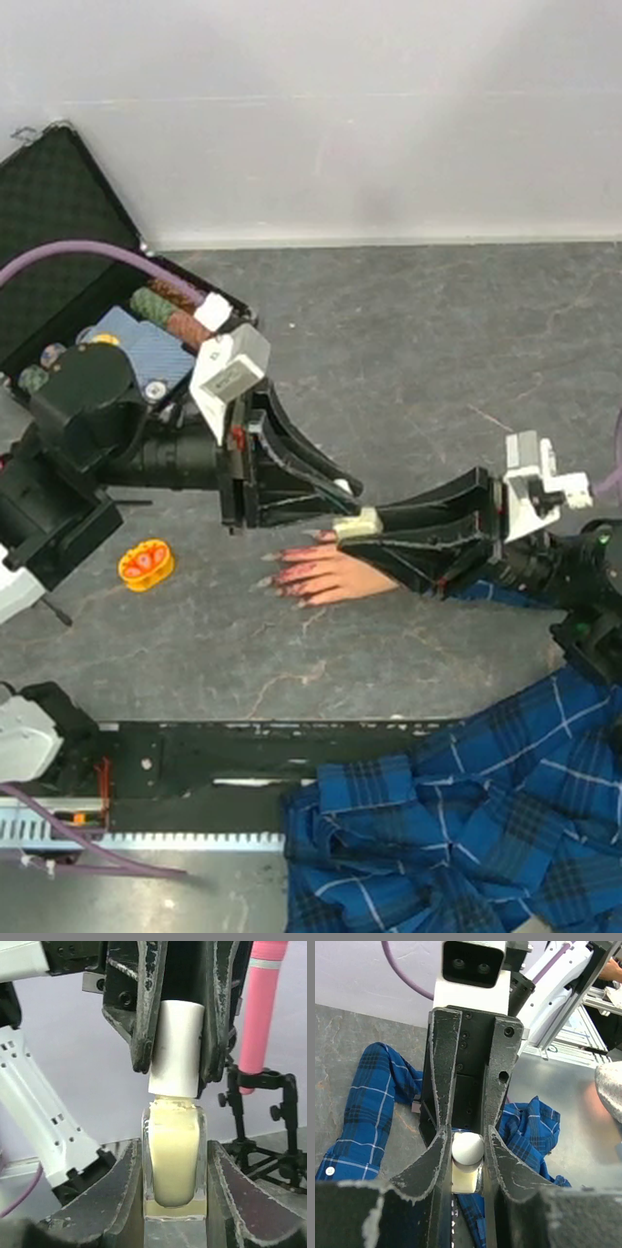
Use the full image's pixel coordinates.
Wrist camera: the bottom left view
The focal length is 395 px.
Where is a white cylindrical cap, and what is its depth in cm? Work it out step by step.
Position in the image: (177, 1048)
Edge pixels: (172, 1097), (179, 1000)
Size in the image = √((179 − 172)² + (1097 − 1000)²) = 97 px
Physical size ≈ 3.0 cm
Depth = focal length × physical size ÷ size in the image = 395 × 3.0 ÷ 97 = 12.2 cm
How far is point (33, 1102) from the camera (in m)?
0.46
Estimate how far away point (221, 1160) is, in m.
0.12
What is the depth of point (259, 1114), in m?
0.80
